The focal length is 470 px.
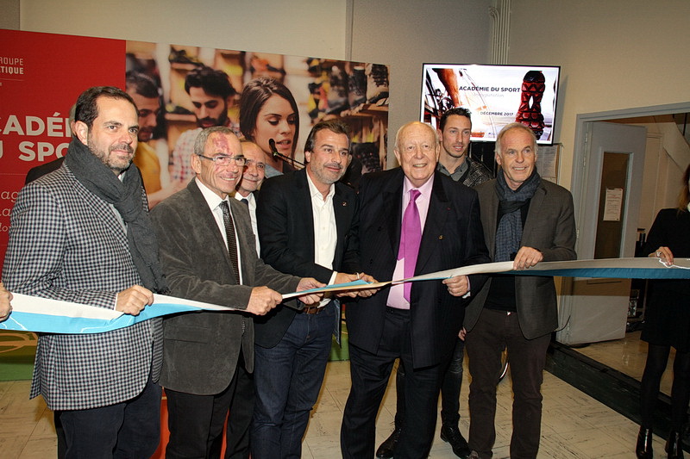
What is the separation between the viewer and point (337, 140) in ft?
7.97

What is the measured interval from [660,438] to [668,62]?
322 centimetres

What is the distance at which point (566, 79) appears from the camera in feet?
17.7

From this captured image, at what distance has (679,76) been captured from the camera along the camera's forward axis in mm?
4152

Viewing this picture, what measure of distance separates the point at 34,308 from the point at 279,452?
1.44 metres

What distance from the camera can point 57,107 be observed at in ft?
14.5

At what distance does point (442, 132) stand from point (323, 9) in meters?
3.32

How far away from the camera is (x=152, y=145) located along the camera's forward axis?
4.76 metres

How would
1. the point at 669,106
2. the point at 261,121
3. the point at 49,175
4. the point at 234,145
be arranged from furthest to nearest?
the point at 261,121, the point at 669,106, the point at 234,145, the point at 49,175

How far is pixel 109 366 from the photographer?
1.84 meters

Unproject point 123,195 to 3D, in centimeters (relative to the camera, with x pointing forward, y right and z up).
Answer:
(187, -87, 14)

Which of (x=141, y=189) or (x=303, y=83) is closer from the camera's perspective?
(x=141, y=189)

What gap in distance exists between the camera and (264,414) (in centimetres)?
245

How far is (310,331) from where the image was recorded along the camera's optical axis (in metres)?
2.47

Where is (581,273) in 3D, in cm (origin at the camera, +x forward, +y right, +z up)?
(271, 136, -25)

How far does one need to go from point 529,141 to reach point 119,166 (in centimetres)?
211

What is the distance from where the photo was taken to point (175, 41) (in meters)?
5.45

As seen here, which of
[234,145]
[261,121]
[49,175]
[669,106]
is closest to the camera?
[49,175]

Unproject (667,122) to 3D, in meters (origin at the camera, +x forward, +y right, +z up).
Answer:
(6.40, 4.36, 1.45)

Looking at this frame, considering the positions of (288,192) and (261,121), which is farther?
(261,121)

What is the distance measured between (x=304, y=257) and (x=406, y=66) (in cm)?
443

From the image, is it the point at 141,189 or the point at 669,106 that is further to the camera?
the point at 669,106

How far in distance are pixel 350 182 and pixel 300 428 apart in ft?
10.3
